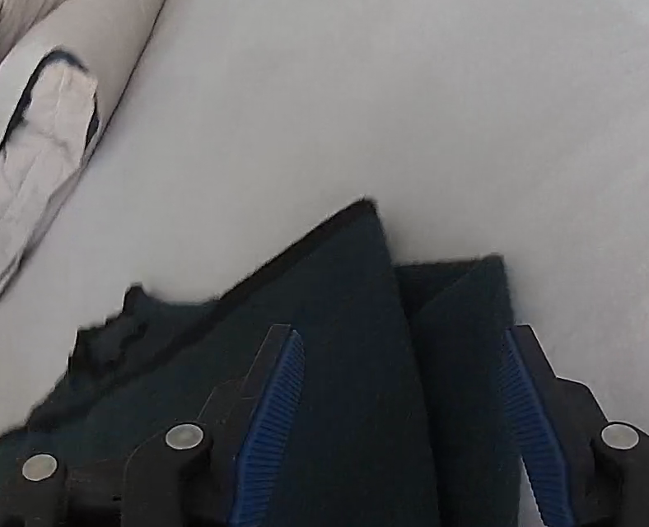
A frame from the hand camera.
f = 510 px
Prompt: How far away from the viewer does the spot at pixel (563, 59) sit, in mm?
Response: It's 165 mm away.

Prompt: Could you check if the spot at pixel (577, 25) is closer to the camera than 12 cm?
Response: nope

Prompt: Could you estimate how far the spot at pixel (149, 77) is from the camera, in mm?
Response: Estimated at 527 mm.

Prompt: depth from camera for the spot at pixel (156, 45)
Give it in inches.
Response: About 23.3 in from the camera.

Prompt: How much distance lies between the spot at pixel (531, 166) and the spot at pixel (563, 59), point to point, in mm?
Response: Roughly 50 mm in a straight line.

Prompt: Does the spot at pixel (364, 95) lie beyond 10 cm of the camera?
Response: yep

